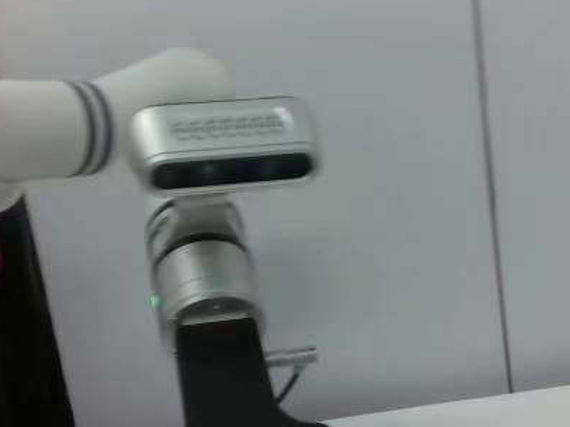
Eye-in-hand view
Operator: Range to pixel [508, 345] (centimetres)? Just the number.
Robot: 77.4
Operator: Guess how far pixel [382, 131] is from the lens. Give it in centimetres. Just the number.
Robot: 73.2
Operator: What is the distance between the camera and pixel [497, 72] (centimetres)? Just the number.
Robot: 72.0
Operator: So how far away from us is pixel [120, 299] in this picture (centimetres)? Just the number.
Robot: 76.1
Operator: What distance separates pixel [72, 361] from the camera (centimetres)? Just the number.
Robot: 77.2
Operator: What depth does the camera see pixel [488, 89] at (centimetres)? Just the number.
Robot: 72.3
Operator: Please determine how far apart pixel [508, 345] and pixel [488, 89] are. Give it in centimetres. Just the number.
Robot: 22.8
